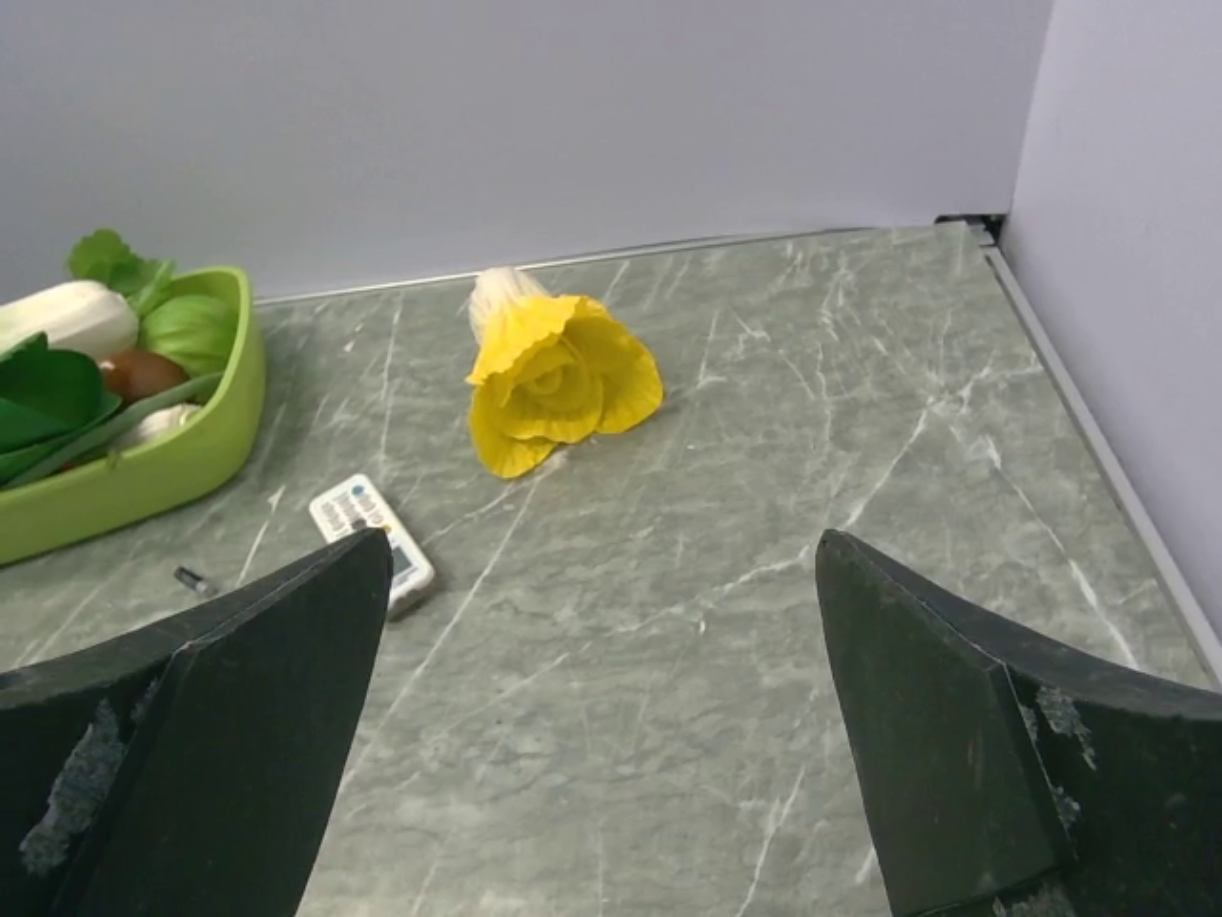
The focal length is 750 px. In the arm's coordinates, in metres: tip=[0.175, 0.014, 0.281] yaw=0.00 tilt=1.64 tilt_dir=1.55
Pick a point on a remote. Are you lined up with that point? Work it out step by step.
Remote: pixel (350, 507)
Spot straight below the gripper: (727, 906)
Gap right in the picture ≈ -0.250 m
Gap up in the picture ≈ 0.260 m
Picture right, in the arm's axes = (cos(yaw), sin(yaw)) = (cos(0.00), sin(0.00)) = (1.000, 0.000)
Picture up, in the arm's axes = (-sin(yaw), cos(yaw)) = (0.000, 1.000)
Move = gap right × picture right + gap up × picture up = -0.250 × (1.000, 0.000) + 0.260 × (0.000, 1.000) = (-0.250, 0.260) m
Target = tip + move = (0.175, 0.014) + (-0.250, 0.260) = (-0.075, 0.274) m
Distance to move = √((-0.250)² + 0.260²) = 0.361 m
Lined up (within 0.02 m)? 0.361 ≥ 0.02, so no
